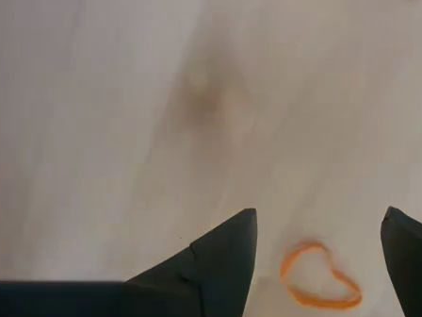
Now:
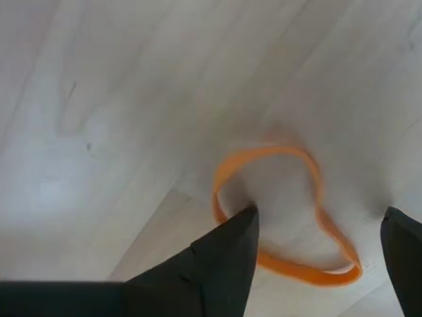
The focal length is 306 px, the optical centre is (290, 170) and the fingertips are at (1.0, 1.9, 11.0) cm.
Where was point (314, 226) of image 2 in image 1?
[331, 279]
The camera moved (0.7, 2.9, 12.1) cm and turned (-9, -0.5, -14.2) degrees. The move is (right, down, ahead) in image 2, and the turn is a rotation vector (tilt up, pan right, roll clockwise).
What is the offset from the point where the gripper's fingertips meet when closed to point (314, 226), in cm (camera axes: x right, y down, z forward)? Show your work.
In image 1: (331, 279)
Lens distortion: small
Without the rotation = (331, 279) rotated by (9, 0.5, 14.2) degrees = (311, 234)
Shift in y = 234 - 226 = 8 px, too small to triangulate
Depth ≈ 11.7 cm
Right of the camera = (x - centre x) × depth / focal length = (314 - 290) × 11.7 / 306 = 0.9 cm
Down from the camera = (y - centre y) × depth / focal length = (226 - 170) × 11.7 / 306 = 2.1 cm
From the fingertips = (right, down, depth) - fingertips = (0.9, 2.1, 11.7) - (1.0, 1.9, 11.0) = (-0.1, 0.2, 0.7) cm
Between the fingers? maybe
